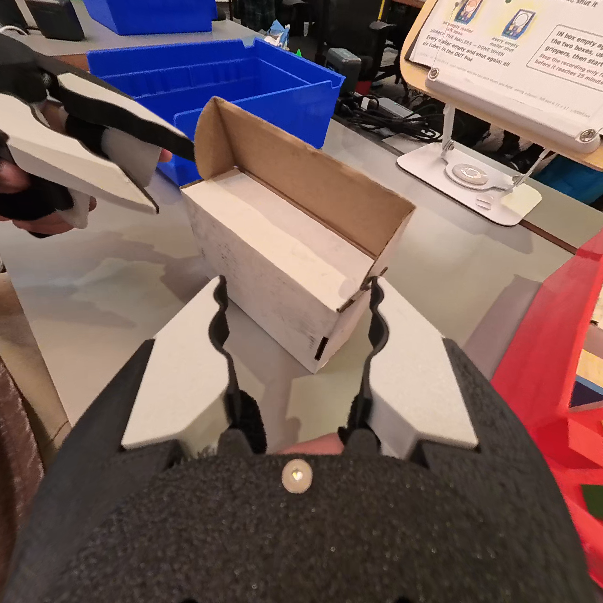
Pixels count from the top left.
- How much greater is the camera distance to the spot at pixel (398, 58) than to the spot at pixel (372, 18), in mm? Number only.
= 942
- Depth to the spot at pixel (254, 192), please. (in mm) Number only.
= 192
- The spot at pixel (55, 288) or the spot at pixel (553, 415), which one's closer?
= spot at pixel (553, 415)
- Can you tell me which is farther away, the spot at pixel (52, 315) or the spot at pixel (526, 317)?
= spot at pixel (526, 317)
